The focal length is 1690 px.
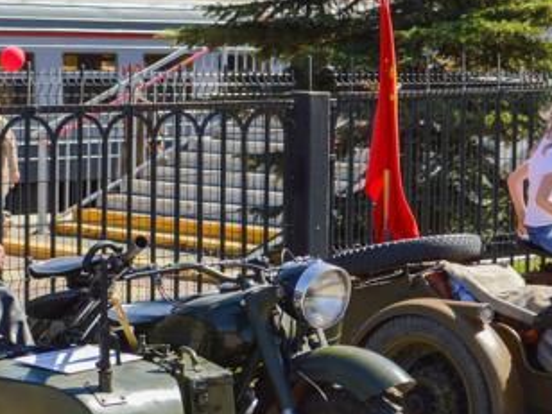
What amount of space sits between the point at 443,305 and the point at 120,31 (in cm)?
1583

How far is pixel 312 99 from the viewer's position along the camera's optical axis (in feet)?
27.9

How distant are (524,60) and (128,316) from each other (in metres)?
8.41

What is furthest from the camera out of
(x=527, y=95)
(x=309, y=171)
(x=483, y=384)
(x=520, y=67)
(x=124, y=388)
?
(x=520, y=67)

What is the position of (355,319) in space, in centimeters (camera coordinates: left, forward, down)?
(-36, 764, 51)

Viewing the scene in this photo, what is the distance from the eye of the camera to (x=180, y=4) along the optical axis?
23601 millimetres

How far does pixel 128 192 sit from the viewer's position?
8.62m

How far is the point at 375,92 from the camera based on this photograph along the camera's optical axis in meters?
9.68

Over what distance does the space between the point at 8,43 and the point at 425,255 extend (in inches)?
576

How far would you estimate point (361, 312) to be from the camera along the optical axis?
299 inches

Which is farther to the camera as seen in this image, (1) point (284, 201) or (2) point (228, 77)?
(2) point (228, 77)

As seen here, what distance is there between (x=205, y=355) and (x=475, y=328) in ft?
5.95

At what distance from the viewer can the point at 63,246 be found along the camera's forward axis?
942 centimetres

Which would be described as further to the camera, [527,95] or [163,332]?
[527,95]

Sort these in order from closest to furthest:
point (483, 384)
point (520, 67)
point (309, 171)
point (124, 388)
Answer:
point (124, 388) → point (483, 384) → point (309, 171) → point (520, 67)

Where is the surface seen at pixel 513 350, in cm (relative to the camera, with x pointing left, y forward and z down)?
(-99, 706, 60)

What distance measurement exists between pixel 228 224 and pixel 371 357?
444cm

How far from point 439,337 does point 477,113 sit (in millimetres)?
3296

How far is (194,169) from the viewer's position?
33.2 feet

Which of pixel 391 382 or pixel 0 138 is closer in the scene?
pixel 391 382

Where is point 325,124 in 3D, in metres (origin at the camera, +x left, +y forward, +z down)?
(-0.25, 8.63, -0.42)

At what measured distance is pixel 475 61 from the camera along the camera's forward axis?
13601mm

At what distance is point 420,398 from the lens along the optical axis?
7.13 meters
